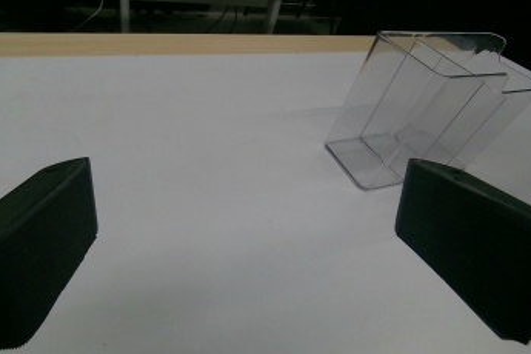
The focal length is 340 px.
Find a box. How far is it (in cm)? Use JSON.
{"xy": [430, 100], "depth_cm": 20.6}
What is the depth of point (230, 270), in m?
0.197
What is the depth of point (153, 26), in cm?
188.8
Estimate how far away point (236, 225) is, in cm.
22.1
